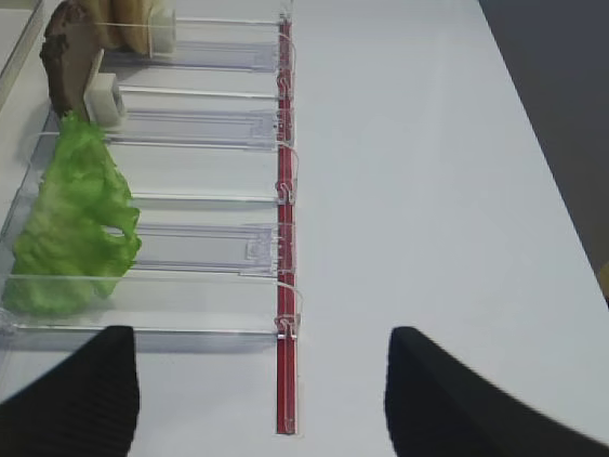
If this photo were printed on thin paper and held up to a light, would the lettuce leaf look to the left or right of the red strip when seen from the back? right
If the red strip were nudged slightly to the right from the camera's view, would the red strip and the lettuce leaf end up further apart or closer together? further apart
